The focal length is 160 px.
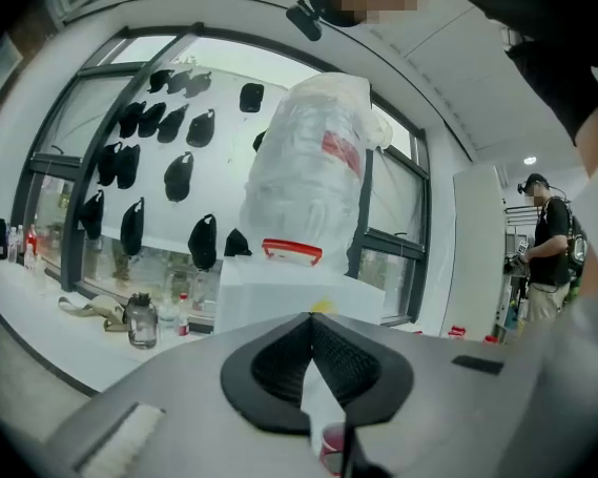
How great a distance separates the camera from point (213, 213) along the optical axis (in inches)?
29.64

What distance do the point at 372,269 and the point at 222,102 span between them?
1556 millimetres

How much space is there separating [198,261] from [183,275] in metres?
0.131

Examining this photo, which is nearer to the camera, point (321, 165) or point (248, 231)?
point (321, 165)

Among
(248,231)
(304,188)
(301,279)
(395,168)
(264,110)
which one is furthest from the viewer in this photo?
(395,168)

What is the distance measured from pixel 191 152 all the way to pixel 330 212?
87.9cm

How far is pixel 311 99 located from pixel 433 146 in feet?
6.260

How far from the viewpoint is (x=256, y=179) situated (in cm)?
27.5

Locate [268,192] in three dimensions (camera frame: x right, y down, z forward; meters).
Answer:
(-0.053, -0.079, 0.264)

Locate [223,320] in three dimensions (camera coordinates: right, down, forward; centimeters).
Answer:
(-8.7, 9.4, 16.2)

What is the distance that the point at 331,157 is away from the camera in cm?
26.1

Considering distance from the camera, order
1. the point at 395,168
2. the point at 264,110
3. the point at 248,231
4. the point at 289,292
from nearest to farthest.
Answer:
1. the point at 289,292
2. the point at 248,231
3. the point at 264,110
4. the point at 395,168

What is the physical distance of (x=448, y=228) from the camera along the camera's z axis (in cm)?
108.5

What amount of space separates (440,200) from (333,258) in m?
1.619

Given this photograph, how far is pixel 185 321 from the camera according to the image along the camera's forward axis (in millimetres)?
570

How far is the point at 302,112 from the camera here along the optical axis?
27.1 cm

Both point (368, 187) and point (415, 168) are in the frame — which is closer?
point (368, 187)

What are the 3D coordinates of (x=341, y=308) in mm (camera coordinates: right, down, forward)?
(63, 106, 224)

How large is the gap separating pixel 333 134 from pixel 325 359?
1.102 ft

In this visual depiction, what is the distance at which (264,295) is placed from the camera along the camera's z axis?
17.9 centimetres

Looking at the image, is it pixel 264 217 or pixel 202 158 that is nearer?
pixel 264 217

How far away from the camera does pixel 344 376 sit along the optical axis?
0.070 m

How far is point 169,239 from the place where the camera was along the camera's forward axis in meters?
0.682
